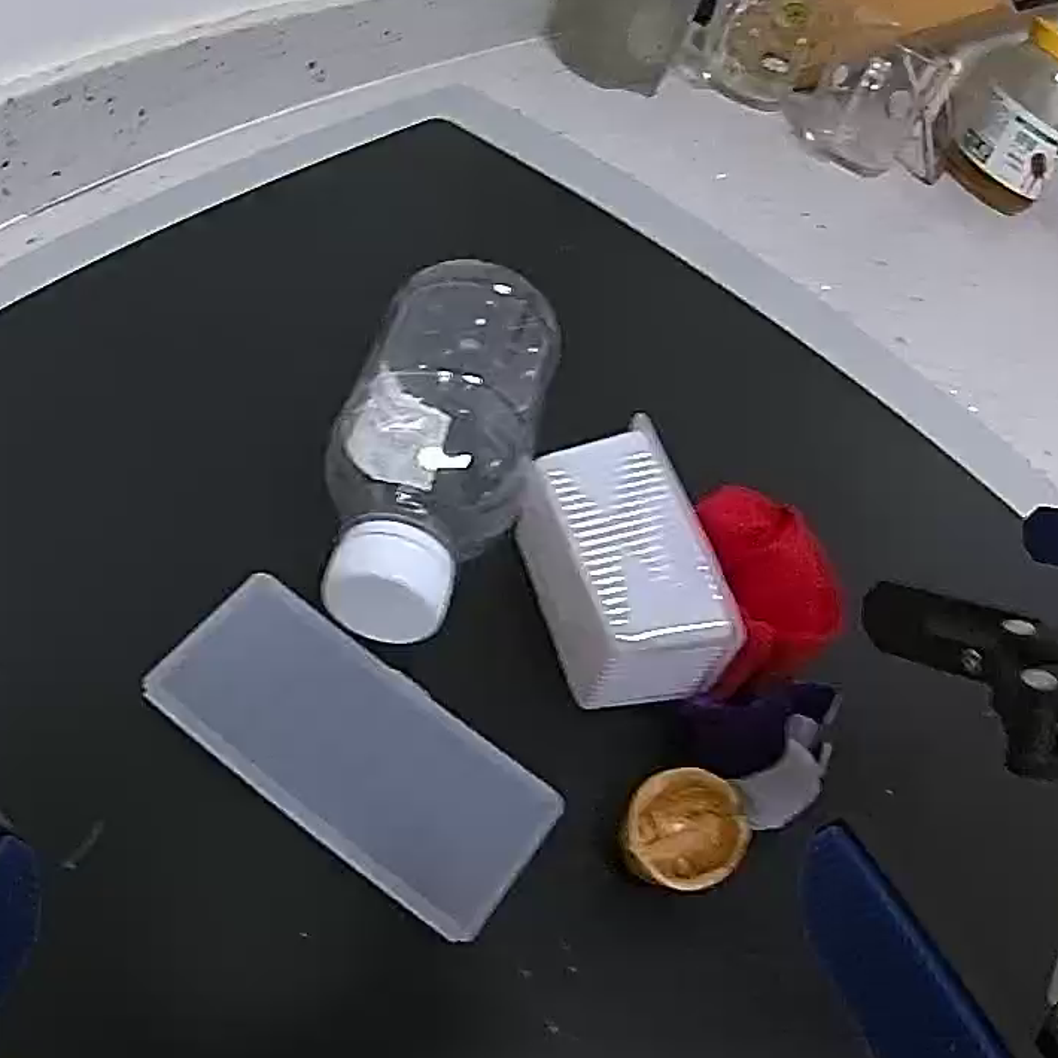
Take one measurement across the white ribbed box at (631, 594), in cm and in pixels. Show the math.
Physical size ≈ 7.9 cm
Edge pixels: (570, 447), (675, 700)
Size in pixels = sqrt((675 - 570)^2 + (700 - 447)^2) = 274 px
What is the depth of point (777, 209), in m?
0.488
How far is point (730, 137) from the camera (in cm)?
54.1
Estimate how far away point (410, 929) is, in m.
0.216
